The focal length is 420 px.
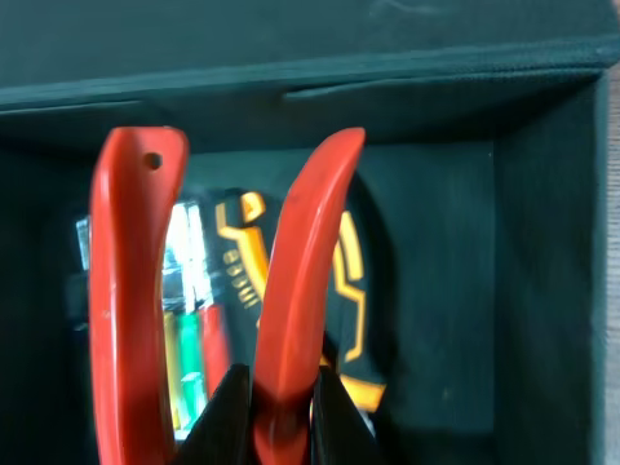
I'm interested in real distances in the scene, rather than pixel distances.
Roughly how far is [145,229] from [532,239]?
5.12 inches

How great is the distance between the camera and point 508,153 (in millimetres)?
165

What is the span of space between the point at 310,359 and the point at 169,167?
4.7cm

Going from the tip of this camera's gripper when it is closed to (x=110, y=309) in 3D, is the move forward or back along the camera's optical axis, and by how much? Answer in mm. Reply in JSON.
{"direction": "back", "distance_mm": 21}

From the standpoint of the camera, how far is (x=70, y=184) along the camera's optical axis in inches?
7.26

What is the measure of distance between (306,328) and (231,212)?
0.355 feet

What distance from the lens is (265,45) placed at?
0.396ft

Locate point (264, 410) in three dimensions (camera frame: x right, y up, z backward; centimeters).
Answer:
(-0.9, -3.4, -7.9)

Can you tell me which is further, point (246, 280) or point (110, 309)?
point (246, 280)

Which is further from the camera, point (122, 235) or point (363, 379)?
point (363, 379)

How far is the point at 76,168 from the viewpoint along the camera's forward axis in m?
0.187

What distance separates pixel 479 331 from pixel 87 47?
18.3cm

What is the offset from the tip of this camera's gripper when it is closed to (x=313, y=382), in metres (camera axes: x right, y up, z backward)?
(0.007, 0.005, 0.012)

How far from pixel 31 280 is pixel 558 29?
196 mm

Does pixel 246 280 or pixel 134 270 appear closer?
pixel 134 270

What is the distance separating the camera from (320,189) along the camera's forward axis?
0.285 ft

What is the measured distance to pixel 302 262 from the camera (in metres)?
0.085

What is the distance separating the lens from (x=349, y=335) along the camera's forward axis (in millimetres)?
183

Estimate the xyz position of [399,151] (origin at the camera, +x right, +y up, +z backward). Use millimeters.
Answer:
(38, 35, -183)

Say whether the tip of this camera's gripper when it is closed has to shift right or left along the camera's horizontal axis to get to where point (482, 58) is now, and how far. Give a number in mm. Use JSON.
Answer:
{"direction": "right", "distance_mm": 50}

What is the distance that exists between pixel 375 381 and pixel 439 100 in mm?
121

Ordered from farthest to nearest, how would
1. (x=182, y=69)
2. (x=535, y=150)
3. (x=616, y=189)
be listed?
1. (x=616, y=189)
2. (x=535, y=150)
3. (x=182, y=69)

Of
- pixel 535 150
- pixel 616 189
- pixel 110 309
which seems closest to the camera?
pixel 110 309

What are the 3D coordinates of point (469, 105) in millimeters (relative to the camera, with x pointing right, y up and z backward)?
(48, 39, -131)

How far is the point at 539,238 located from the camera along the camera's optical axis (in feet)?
0.474

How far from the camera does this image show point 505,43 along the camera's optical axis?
11.1 cm

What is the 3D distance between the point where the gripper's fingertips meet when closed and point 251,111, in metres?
0.084
